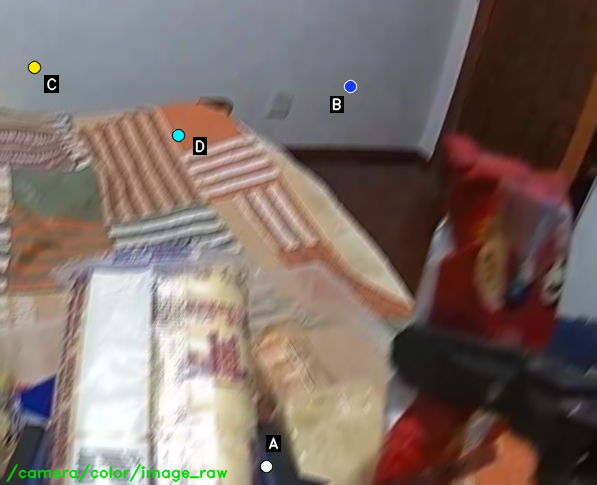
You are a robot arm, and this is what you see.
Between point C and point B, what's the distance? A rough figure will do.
Roughly 4 feet.
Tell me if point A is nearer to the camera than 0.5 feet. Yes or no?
Yes.
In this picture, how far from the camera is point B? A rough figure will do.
Roughly 7 feet.
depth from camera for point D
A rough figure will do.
Roughly 2 feet.
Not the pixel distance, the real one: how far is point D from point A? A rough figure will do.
Roughly 2 feet.
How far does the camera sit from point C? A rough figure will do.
Roughly 4 feet.
